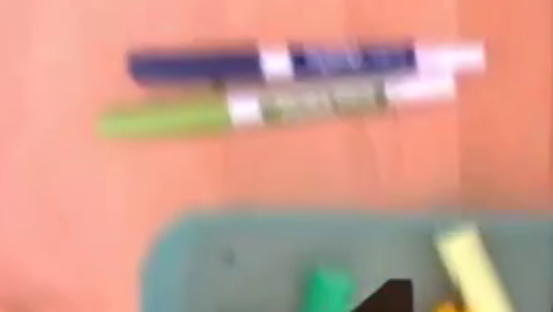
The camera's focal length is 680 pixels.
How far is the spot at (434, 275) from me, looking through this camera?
27.6cm

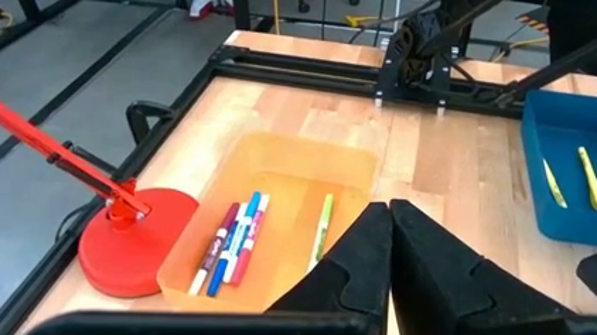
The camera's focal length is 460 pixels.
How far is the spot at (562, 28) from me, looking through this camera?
115.3cm

